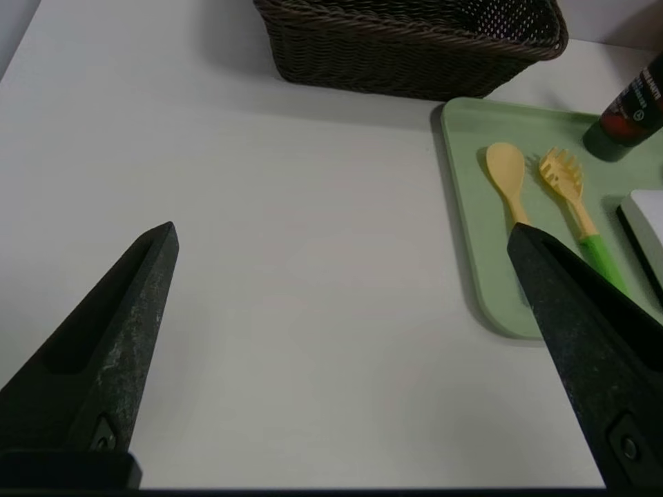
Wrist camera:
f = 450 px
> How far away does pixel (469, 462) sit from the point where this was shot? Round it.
31 cm
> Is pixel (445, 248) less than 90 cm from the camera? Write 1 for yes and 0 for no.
1
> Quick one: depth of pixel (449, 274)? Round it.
37 cm
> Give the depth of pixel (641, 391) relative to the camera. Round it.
8 cm
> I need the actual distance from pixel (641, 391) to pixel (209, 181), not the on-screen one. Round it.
35 cm
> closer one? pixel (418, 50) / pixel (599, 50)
pixel (418, 50)
